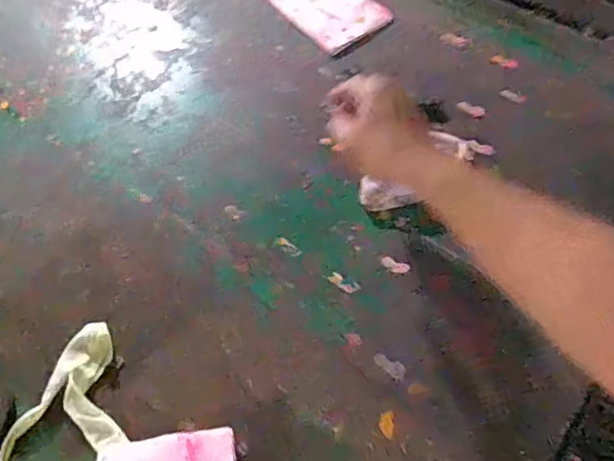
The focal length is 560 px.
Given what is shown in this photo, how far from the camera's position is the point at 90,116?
730 millimetres

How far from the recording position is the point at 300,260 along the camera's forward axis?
0.648 metres

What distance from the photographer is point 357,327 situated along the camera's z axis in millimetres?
605

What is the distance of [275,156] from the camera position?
71.6cm

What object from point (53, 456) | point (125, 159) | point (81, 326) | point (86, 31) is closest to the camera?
point (53, 456)

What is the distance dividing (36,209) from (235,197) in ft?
0.814

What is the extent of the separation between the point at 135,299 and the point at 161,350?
6.7cm

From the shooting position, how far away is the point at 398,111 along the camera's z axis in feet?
1.837

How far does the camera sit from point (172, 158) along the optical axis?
2.338 feet

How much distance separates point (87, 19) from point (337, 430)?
0.685 metres

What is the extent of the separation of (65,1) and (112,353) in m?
0.573

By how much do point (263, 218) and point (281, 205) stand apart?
0.029 metres

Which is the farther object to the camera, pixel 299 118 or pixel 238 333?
pixel 299 118

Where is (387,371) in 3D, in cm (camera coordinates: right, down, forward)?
(8.3, 14.6, 58.5)

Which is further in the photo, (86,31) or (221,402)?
(86,31)

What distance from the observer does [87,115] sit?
2.396 feet

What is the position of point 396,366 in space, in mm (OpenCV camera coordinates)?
(91, 141, 587)

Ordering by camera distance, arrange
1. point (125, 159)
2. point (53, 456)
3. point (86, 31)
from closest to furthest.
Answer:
point (53, 456) → point (125, 159) → point (86, 31)

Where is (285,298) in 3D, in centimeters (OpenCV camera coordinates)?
(-2.5, 7.7, 62.7)

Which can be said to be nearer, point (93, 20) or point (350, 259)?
point (350, 259)

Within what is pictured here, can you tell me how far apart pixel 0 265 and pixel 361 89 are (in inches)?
18.23

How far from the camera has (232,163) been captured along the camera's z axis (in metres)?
0.714

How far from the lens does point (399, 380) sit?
0.582 metres
